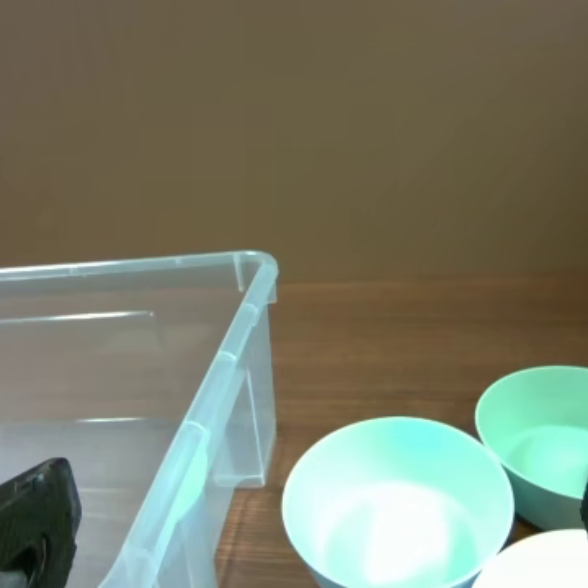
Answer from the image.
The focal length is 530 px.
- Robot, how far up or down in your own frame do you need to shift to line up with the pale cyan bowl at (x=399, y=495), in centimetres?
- 17.8 cm down
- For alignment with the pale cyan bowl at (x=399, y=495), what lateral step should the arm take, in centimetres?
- 3.2 cm to the right
